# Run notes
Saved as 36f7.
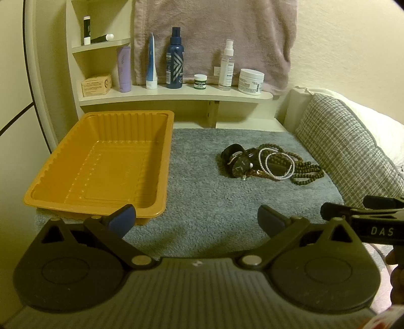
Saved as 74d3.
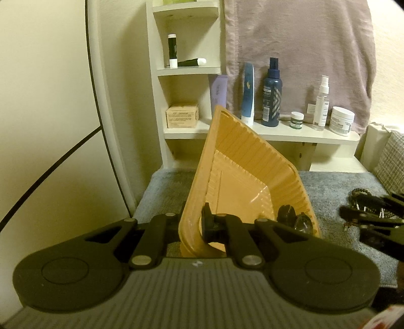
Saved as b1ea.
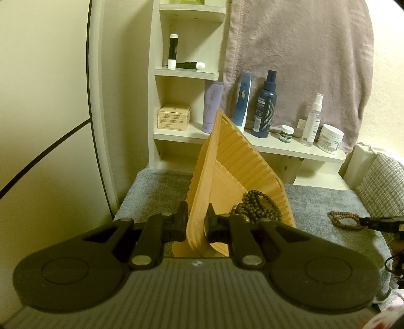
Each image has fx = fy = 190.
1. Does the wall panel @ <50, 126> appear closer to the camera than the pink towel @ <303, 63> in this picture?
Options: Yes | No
Yes
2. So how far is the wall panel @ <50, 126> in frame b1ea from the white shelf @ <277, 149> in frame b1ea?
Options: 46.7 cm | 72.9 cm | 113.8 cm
46.7 cm
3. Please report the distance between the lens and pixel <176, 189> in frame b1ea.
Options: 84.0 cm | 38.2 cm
38.2 cm
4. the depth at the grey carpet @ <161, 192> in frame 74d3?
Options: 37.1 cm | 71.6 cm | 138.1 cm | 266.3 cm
37.1 cm
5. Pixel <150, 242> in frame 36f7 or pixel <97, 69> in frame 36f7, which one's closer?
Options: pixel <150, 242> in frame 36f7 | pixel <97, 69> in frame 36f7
pixel <150, 242> in frame 36f7
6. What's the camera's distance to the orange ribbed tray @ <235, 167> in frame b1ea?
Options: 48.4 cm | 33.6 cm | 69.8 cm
33.6 cm
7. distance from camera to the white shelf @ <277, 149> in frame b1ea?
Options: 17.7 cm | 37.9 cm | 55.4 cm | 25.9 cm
37.9 cm
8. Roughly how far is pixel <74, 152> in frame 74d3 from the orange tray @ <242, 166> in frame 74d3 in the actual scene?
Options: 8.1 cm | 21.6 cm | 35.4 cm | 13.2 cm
35.4 cm
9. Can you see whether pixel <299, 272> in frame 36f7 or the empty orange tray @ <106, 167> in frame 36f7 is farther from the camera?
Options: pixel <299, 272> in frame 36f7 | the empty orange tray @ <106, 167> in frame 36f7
the empty orange tray @ <106, 167> in frame 36f7
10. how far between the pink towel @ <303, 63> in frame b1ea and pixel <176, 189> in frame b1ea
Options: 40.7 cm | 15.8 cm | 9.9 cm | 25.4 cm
40.7 cm
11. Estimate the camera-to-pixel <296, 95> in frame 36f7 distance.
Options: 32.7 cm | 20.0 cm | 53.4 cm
53.4 cm
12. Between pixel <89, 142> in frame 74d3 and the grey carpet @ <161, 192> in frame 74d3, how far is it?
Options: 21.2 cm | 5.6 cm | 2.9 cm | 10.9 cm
21.2 cm
